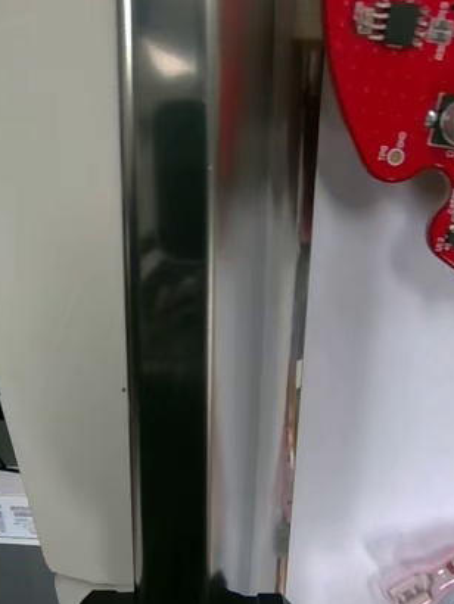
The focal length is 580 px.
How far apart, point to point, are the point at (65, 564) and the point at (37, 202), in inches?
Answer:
approx. 3.2 in
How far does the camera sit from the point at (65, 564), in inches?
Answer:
approx. 5.0 in
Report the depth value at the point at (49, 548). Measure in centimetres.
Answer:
approx. 12.7 cm
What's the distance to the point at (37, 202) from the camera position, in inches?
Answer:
approx. 4.1 in
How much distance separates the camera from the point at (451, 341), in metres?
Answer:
approx. 0.103 m
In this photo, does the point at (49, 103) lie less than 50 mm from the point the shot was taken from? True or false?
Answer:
false
